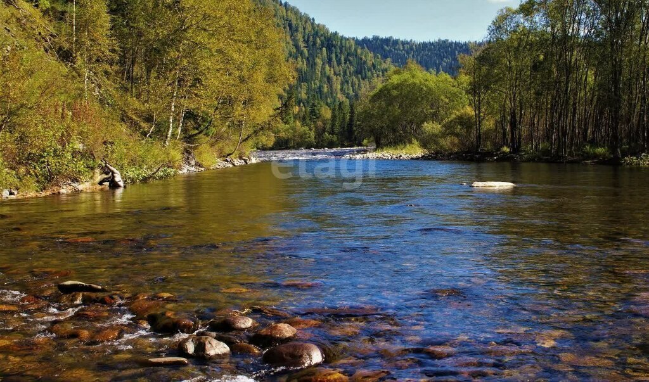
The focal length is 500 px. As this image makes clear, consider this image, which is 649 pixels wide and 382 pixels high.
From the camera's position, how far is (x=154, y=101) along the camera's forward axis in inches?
1303

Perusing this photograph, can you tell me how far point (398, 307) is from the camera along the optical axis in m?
6.01

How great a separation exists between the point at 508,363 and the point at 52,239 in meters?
9.48

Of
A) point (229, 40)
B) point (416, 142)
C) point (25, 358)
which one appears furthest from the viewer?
point (416, 142)

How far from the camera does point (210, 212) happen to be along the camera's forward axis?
15.0 metres

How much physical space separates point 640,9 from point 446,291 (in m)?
40.7

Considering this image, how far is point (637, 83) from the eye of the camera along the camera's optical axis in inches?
1515

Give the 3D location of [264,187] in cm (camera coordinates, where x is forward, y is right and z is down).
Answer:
(2402, -288, -15)

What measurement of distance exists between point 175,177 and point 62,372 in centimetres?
2830

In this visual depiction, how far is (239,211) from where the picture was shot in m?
15.2

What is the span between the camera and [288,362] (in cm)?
445

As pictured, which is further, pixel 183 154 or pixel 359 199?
pixel 183 154

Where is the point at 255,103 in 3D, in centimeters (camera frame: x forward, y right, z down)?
(4588, -638, -804)

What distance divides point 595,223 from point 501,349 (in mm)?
9105

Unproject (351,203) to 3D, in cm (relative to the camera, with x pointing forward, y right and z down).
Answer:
(1742, 94, 44)

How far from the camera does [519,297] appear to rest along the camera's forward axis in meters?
6.37

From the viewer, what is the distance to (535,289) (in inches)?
263

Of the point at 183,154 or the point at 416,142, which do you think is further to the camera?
the point at 416,142

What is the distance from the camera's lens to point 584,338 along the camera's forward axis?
495cm

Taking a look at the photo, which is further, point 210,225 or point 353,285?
point 210,225

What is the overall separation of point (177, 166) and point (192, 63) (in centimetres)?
734

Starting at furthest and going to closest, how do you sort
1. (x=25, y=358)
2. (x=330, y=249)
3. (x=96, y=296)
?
(x=330, y=249)
(x=96, y=296)
(x=25, y=358)

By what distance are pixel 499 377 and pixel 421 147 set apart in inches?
2959
